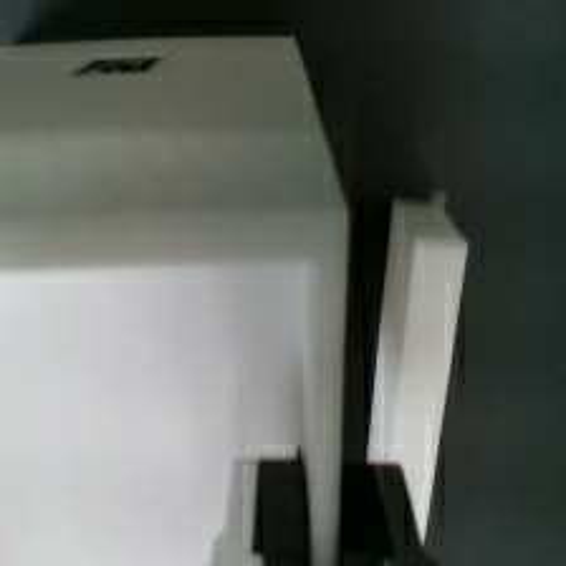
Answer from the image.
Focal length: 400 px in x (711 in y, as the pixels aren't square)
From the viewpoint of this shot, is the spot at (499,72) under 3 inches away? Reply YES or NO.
NO

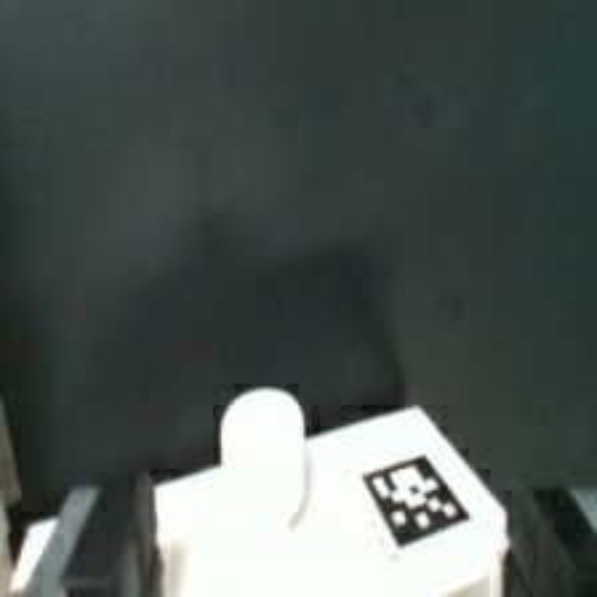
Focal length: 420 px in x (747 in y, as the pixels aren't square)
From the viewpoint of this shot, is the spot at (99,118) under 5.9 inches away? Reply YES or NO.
YES

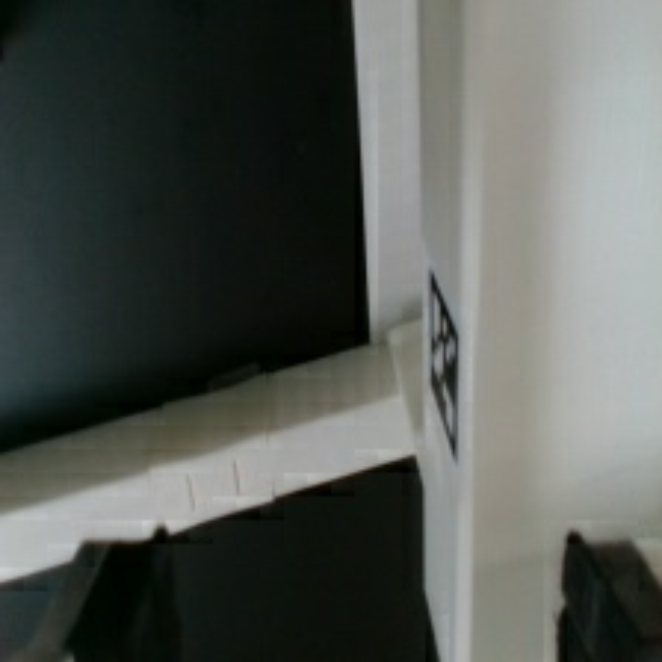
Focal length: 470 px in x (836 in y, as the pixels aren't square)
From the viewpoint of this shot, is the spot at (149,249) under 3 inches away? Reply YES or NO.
NO

